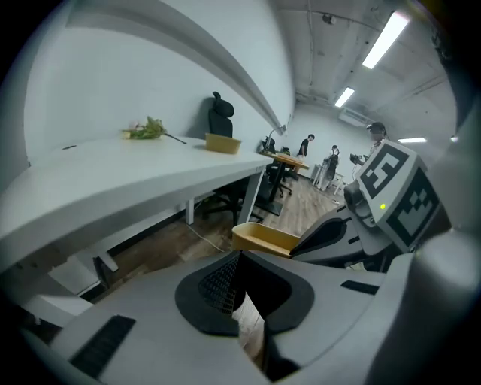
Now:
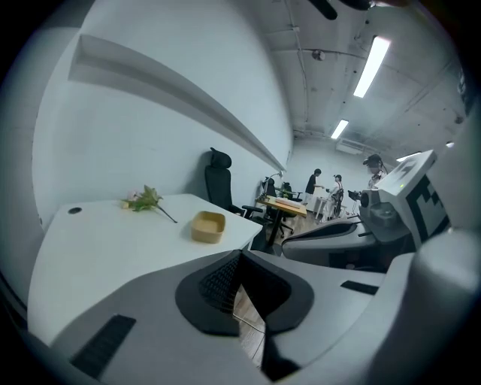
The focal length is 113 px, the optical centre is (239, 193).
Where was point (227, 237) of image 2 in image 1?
[243, 155]
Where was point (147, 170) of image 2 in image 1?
[148, 110]
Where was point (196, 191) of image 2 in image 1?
[199, 135]
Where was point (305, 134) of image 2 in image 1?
[308, 98]
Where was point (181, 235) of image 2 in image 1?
[192, 149]
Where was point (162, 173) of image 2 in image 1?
[164, 115]
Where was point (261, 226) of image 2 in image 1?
[272, 159]
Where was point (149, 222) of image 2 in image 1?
[156, 142]
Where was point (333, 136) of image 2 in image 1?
[337, 104]
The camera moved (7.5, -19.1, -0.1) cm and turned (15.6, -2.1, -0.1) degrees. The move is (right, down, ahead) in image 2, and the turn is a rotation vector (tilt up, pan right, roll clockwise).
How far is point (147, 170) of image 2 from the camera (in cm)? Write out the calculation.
Same point in image 1: (148, 110)
Lens distortion: too large to triangulate
Depth by eye ≈ 59.5 cm
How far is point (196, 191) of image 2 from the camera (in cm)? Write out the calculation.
Same point in image 1: (199, 135)
Lens distortion: too large to triangulate
Depth by eye ≈ 100.5 cm
